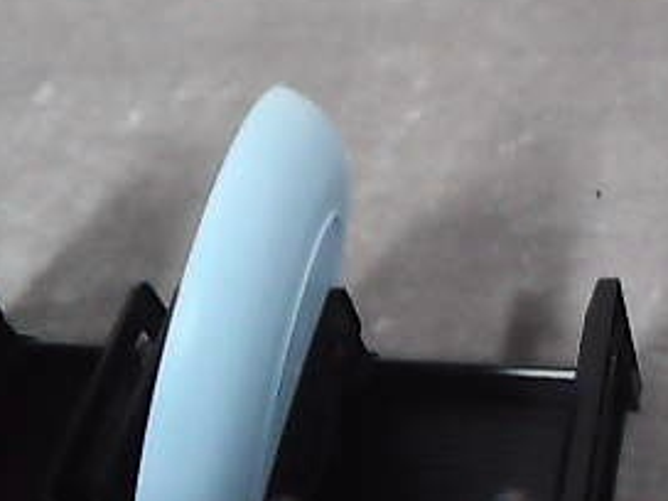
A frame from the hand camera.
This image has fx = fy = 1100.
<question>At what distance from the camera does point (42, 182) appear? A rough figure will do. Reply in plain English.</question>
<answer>The depth of point (42, 182) is 0.69 m.</answer>
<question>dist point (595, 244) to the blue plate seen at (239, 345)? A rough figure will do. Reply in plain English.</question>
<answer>The actual distance between point (595, 244) and the blue plate seen at (239, 345) is close to 0.26 m.</answer>
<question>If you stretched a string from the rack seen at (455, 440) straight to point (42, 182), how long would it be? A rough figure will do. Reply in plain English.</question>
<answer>As the crow flies, the rack seen at (455, 440) to point (42, 182) is 0.34 m.</answer>
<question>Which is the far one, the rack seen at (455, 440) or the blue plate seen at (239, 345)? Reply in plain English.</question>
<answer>For the rack seen at (455, 440) versus the blue plate seen at (239, 345), the deeper object is the rack.</answer>
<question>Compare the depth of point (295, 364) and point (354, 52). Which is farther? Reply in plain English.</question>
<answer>Between point (354, 52) and point (295, 364), the one that lies farther from the camera is point (354, 52).</answer>
